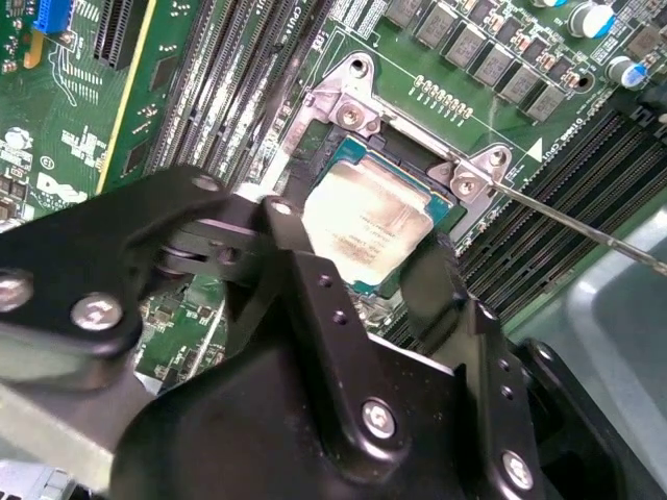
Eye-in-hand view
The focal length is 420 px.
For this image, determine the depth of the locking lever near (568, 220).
Around 109 mm.
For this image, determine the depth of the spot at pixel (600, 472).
Around 82 mm.
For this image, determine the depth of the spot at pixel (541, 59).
Around 123 mm.
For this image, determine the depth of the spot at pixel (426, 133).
Around 137 mm.
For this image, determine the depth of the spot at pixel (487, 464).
Around 65 mm.
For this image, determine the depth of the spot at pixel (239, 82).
Around 131 mm.
